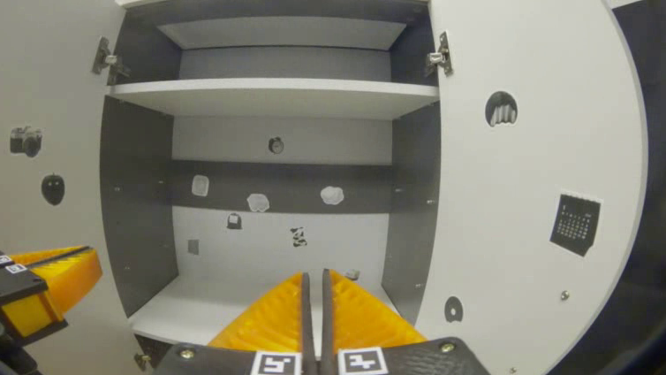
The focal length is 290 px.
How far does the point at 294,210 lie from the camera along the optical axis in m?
0.662

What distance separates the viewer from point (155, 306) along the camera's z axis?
0.486 meters

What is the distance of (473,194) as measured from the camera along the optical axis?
287mm

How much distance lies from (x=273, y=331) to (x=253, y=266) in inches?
24.90

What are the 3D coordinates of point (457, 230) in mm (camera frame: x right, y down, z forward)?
(152, 63, 322)

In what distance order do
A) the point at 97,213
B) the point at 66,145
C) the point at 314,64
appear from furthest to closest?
the point at 314,64, the point at 97,213, the point at 66,145

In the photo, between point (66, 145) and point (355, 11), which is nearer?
point (66, 145)

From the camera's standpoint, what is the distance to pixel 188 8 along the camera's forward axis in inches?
12.97

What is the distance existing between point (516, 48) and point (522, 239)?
0.610ft

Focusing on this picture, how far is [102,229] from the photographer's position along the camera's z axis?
327 millimetres

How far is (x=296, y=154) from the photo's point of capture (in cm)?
64.3

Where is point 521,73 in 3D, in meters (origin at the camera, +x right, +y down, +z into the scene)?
(0.166, -0.102, 0.185)

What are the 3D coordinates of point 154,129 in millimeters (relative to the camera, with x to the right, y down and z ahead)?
(-377, -130, 500)

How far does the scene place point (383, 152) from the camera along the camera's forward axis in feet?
2.159

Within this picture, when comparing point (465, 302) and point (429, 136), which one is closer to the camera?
point (465, 302)

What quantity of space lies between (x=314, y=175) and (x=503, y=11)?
53.9 centimetres

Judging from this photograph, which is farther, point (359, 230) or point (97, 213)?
point (359, 230)

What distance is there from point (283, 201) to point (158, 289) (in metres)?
0.401

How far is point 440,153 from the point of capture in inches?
15.03

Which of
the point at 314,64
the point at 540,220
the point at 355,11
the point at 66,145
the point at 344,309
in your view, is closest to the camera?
the point at 344,309

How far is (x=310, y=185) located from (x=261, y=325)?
0.566 m

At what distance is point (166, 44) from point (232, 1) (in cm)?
25.4

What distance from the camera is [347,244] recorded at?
688 mm
